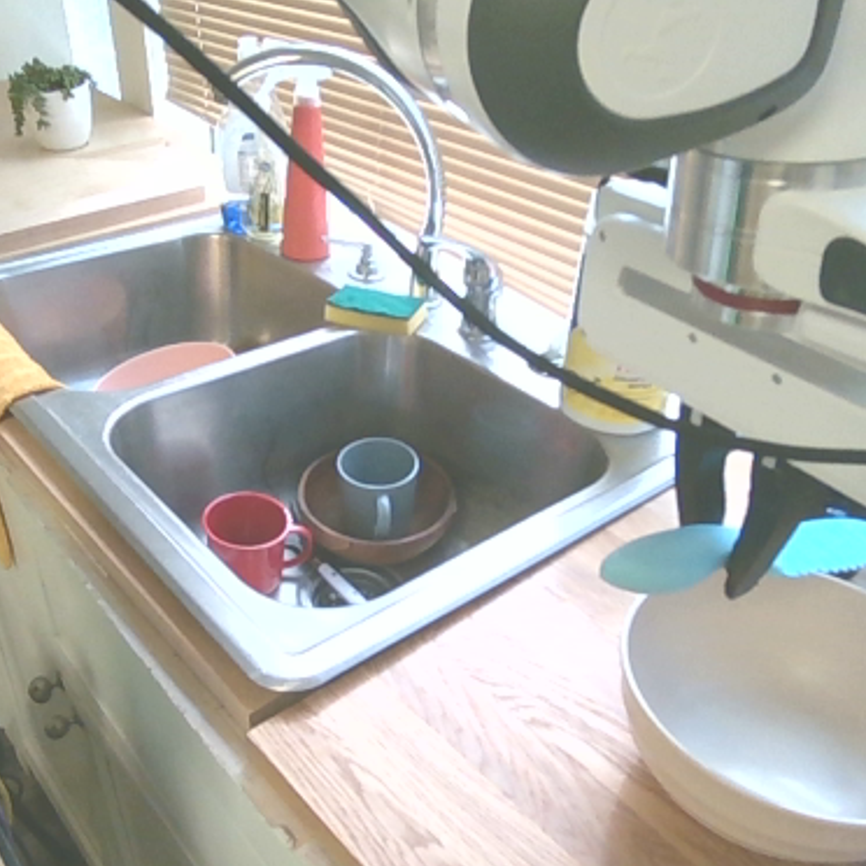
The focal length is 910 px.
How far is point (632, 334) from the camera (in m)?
0.43
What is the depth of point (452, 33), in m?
0.27
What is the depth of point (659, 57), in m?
0.25
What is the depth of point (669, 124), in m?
0.26
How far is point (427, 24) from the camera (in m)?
0.29
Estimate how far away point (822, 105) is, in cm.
28.7
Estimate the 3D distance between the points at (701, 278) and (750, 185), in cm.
5.6
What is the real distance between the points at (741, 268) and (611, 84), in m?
0.11
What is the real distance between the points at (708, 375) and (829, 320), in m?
0.08
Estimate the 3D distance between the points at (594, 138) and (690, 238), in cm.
9.7
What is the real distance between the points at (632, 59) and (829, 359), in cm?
15.3
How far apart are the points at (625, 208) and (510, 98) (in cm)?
16.6
